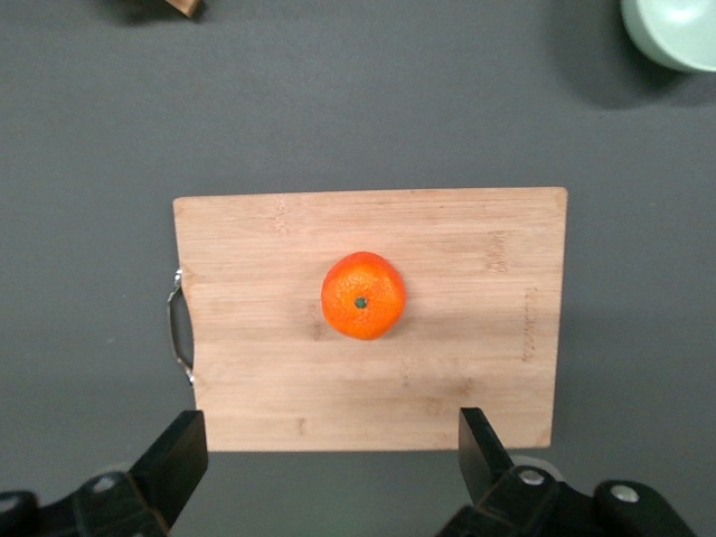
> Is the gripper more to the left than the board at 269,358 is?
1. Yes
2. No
2
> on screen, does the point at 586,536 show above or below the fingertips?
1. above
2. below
2
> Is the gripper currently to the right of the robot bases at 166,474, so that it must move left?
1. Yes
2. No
1
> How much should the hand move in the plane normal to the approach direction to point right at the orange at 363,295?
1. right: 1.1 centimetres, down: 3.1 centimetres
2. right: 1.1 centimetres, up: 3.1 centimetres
2
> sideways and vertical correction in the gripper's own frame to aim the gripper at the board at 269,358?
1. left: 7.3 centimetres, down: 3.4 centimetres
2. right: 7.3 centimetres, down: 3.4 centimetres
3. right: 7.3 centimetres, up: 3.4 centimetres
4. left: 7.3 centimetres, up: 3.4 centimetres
1
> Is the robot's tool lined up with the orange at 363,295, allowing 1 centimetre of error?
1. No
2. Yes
1
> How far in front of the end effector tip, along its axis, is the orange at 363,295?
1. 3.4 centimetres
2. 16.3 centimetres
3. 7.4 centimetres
2
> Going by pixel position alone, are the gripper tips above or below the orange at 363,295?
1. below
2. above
1
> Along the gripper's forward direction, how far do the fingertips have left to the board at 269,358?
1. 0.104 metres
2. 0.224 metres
2
